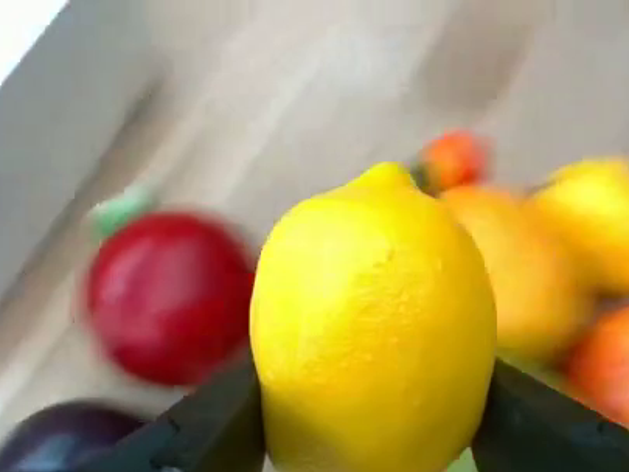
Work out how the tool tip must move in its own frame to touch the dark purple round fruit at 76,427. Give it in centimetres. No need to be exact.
left: 10, then down: 5, then forward: 5
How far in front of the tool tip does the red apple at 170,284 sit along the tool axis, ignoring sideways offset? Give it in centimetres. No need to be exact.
7
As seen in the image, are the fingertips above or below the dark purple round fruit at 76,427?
above
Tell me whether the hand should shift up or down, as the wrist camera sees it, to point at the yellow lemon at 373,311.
up
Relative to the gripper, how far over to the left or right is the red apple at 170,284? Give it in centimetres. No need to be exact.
left: 6
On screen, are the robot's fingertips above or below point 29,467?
above
